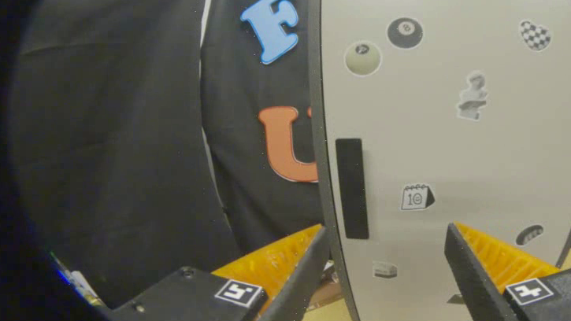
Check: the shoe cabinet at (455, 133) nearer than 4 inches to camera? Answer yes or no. No
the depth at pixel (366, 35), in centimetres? The camera sees pixel (366, 35) at a depth of 26.9 centimetres.
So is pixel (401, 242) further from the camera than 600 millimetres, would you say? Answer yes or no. No
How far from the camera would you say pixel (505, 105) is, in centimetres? Pixel (505, 105) sits 20.7 centimetres from the camera.
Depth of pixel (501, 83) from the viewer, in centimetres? The range from the camera to pixel (501, 83) is 20.2 centimetres.
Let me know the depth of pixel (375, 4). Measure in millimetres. Measured from the camera, pixel (375, 4) is 251 millimetres away.
